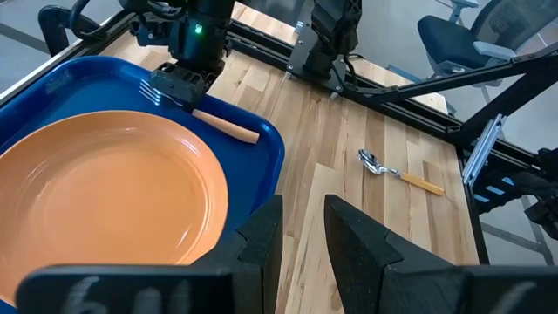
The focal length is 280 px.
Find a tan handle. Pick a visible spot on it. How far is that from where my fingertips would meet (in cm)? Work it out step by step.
Where the fingertips would meet: pixel (307, 209), depth ~ 11.0 cm
Tan handle: pixel (241, 133), depth ~ 46.2 cm
Forward = object depth - fingertip depth = 46.2 - 11.0 = 35.2 cm
Right of the fingertips ~ -7.6 cm
Down from the fingertips ~ -6.2 cm
Straight-line distance = sqrt(forward**2 + right**2 + down**2) = sqrt(35.2**2 + (-7.6)**2 + (-6.2)**2) = 36.5 cm
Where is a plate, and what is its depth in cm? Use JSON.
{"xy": [115, 197], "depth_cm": 34.5}
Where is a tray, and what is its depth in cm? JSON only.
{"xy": [91, 84], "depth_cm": 43.6}
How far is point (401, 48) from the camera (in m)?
2.473
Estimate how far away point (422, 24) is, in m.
2.006
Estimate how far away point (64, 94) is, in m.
0.408
